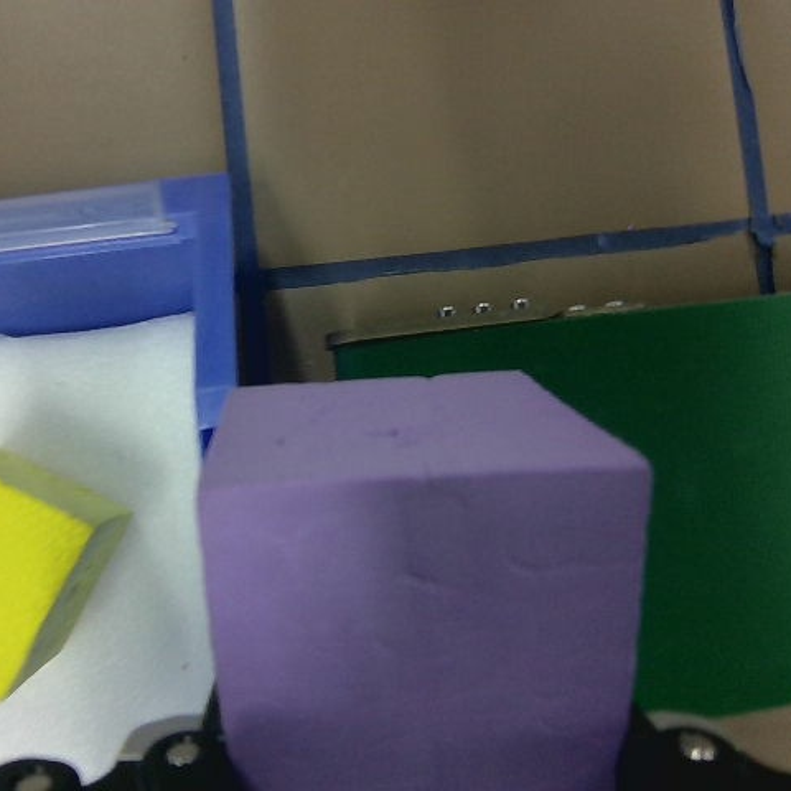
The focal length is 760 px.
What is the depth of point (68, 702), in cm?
29.3
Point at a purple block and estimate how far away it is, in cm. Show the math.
Location: (424, 544)
Edges: (206, 581), (640, 581)
Span in pixels = 640 - 206 = 434 px
Real span ≈ 5.6 cm
Depth = focal length × real span / span in pixels = 760 × 5.6 / 434 = 9.8 cm
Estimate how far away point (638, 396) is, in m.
0.280
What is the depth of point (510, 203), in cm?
35.5
